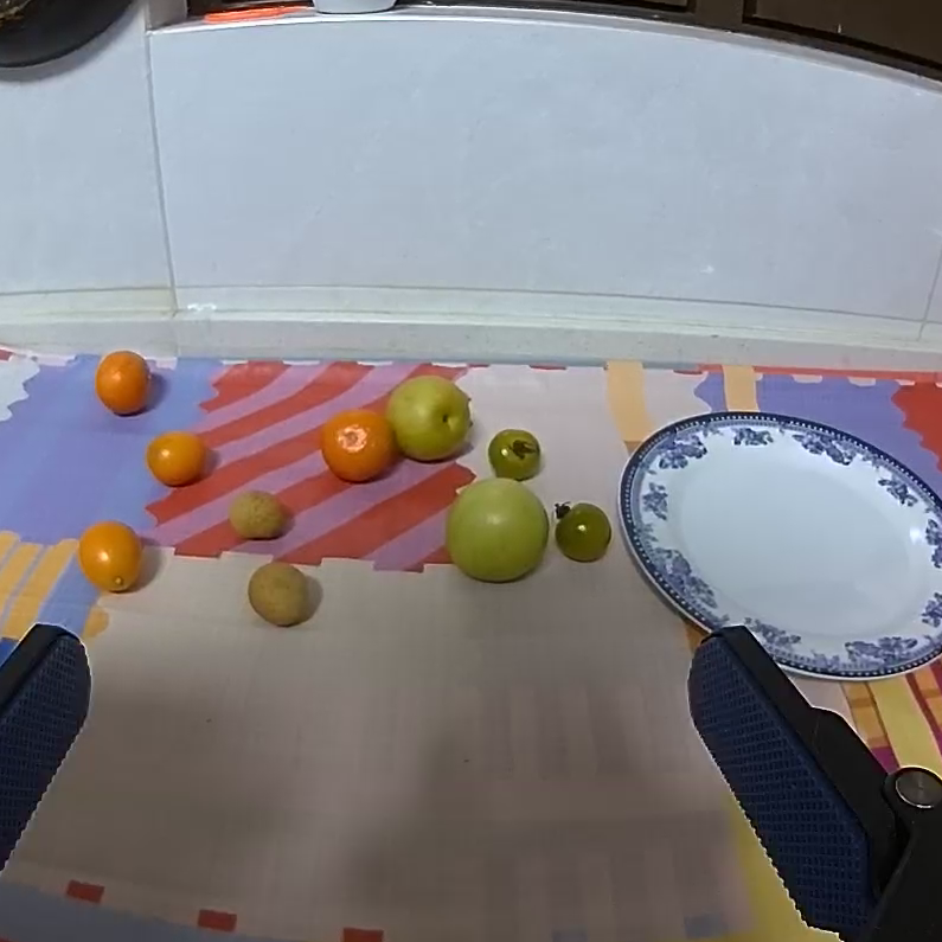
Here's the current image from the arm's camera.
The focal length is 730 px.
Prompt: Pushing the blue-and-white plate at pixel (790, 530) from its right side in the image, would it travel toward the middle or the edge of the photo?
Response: The middle.

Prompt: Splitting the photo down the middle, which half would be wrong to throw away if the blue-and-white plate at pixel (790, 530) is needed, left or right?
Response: Right.

